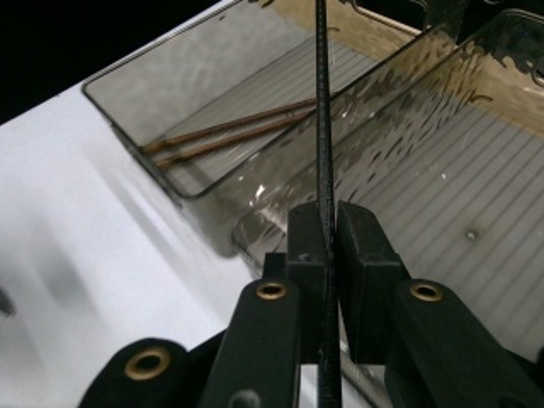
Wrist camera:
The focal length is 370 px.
estimated depth of the spot at pixel (181, 274)	0.261 m
deeper object, the spot at pixel (504, 249) vs the spot at pixel (447, 328)	The spot at pixel (504, 249)
estimated depth of the spot at pixel (349, 169)	0.234 m
viewer distance to the spot at pixel (96, 356)	0.239 m
camera range to the spot at pixel (402, 104)	0.229 m
